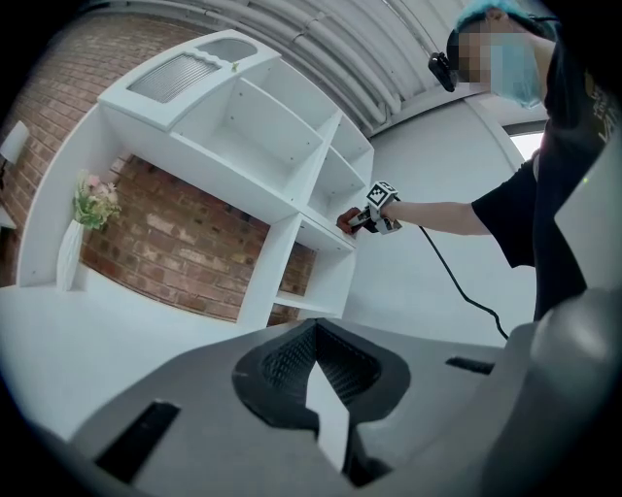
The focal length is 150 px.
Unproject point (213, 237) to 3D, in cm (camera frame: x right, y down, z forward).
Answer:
(-40.6, -3.9, 53.0)

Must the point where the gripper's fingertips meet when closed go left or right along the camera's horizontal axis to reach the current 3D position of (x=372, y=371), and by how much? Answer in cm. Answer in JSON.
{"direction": "right", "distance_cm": 2.0}

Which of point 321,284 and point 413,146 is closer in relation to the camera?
point 321,284

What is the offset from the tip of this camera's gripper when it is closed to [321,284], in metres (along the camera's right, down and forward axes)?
(0.027, 0.114, 0.524)

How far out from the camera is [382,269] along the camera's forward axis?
2.653 feet

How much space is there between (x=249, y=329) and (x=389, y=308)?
666 mm

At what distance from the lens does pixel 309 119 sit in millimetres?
663

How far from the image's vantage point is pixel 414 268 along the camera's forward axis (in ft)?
2.19

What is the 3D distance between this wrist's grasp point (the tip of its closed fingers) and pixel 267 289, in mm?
319

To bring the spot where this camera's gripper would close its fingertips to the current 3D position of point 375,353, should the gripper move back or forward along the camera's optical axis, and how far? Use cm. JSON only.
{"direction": "back", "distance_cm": 5.1}

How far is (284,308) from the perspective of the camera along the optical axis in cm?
71.2

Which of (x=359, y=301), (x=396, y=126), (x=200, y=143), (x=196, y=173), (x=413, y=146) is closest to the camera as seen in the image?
(x=196, y=173)

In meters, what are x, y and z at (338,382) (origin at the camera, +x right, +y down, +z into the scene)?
(0.017, 0.089, 0.075)

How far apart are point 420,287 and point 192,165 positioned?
1.01 metres

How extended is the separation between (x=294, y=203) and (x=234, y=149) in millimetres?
414

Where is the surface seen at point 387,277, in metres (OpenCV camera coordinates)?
(0.417, 0.170, 0.767)

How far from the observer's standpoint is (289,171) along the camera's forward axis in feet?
2.21

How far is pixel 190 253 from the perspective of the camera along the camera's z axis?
47.2 cm

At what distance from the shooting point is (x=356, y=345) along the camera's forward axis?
0.07 metres

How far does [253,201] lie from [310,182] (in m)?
0.20

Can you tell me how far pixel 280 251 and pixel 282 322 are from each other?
0.47 m

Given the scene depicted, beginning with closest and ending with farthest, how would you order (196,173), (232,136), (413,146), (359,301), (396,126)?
(196,173), (232,136), (359,301), (413,146), (396,126)

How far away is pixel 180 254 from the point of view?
448mm

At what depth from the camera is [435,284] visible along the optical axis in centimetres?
55.7

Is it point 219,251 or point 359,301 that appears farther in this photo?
point 359,301

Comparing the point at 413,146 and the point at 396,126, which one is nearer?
the point at 413,146

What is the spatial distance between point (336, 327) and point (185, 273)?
2.061ft
